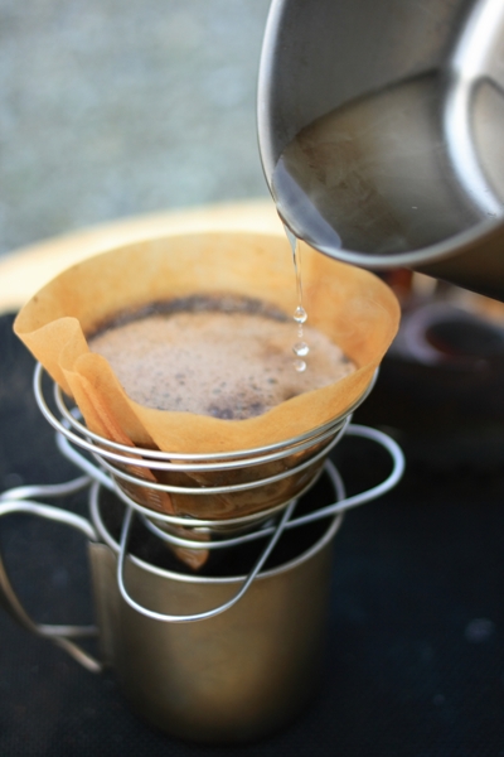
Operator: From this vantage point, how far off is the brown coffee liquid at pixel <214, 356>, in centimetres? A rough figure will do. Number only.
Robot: 37
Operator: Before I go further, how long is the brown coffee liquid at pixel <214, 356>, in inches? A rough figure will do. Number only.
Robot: 3
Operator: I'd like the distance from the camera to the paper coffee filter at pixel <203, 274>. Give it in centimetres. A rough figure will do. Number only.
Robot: 38
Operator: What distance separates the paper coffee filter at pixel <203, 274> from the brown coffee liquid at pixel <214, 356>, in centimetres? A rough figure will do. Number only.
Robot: 3
